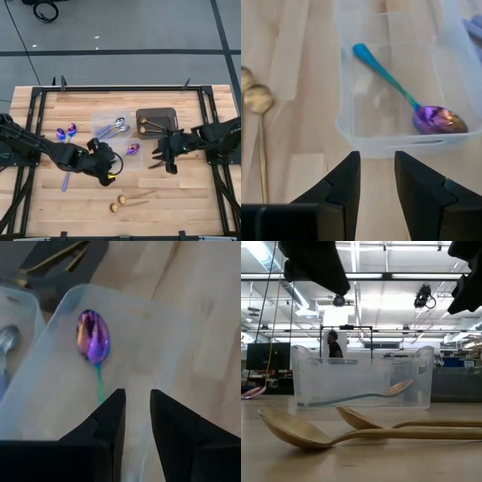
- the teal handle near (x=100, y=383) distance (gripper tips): 175 millimeters
